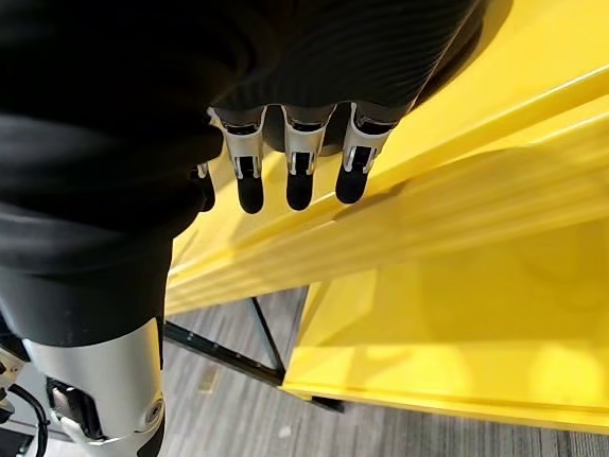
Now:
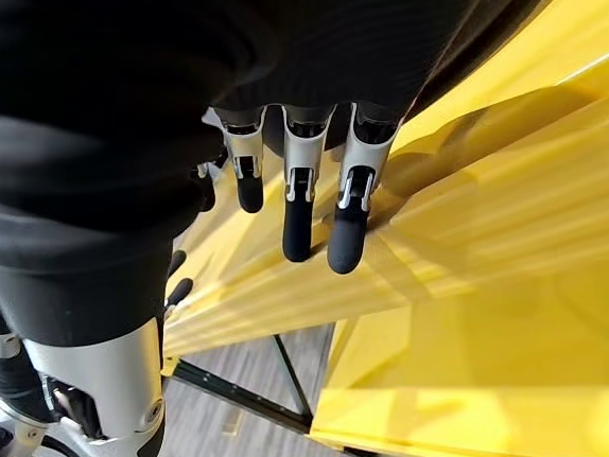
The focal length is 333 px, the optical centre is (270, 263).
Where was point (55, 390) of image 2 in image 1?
on the gripper
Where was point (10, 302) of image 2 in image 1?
on the gripper
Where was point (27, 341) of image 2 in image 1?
on the gripper
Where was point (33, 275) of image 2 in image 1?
on the gripper
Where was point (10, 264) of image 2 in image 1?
on the gripper
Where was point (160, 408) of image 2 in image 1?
on the gripper
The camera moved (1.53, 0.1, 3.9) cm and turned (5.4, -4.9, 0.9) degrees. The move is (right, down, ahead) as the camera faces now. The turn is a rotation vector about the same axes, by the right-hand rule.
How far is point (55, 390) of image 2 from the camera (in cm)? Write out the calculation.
Match in image 1: it moves with the camera, so can't triangulate
Depth by eye ≈ 7.2 cm
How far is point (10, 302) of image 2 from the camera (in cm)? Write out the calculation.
Match in image 1: it moves with the camera, so can't triangulate
Depth by eye ≈ 5.9 cm
